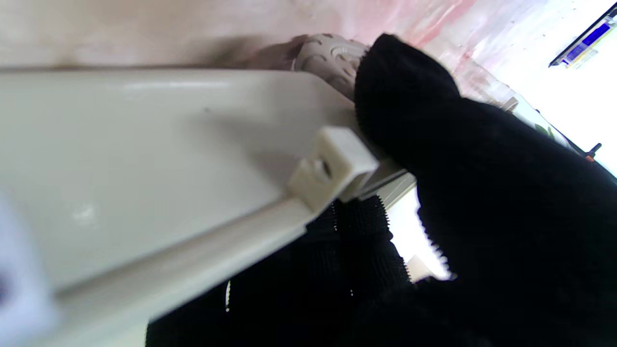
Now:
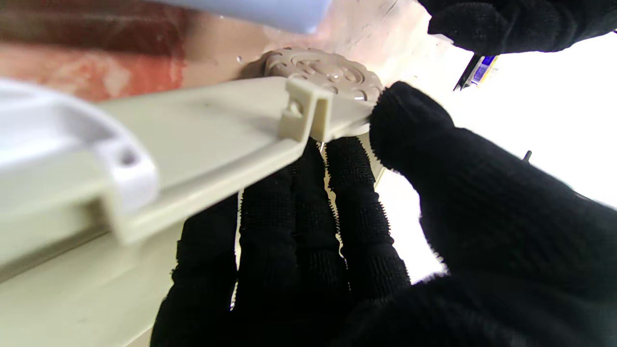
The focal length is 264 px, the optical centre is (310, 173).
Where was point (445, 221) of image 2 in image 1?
on the gripper
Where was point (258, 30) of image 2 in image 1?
out of view
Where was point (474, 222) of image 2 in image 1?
on the gripper
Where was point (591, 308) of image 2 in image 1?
on the gripper
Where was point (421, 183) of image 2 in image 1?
on the gripper
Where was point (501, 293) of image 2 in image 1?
on the gripper
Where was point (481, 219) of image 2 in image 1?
on the gripper
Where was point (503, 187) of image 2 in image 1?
on the gripper
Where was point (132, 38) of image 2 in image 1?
out of view
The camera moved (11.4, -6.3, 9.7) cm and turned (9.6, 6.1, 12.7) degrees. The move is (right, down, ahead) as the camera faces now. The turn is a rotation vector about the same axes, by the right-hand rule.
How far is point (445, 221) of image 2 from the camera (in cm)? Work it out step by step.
Same point in image 1: it moves with the camera, so can't triangulate
Depth ≈ 6.1 cm
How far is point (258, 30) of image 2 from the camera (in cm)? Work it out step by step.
Same point in image 1: out of view, so can't triangulate
Depth ≈ 12.5 cm
